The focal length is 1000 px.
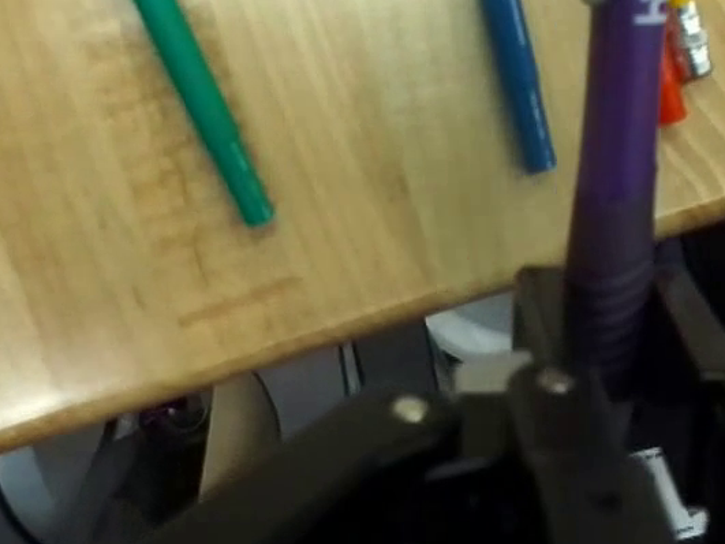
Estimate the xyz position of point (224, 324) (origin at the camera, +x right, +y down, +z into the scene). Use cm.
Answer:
(-2.8, 1.1, 20.9)

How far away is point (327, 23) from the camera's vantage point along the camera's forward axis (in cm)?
19.8

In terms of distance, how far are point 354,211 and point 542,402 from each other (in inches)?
3.65

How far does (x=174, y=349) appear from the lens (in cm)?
20.9

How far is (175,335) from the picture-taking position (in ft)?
0.68

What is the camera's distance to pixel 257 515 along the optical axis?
10.2cm

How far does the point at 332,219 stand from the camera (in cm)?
20.7

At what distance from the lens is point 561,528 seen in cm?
9.2

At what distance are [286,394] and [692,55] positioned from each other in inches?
22.53

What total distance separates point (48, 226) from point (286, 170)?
4.8 centimetres

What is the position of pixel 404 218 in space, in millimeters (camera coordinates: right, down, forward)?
(9, -11, 208)

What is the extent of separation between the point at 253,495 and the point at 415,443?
20mm

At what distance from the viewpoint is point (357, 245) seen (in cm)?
20.8

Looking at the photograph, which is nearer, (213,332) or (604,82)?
(604,82)

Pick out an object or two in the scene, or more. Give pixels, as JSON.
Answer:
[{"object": "red-orange pen", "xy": [672, 97]}]

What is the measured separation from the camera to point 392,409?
11.8 cm

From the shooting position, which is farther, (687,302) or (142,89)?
(142,89)
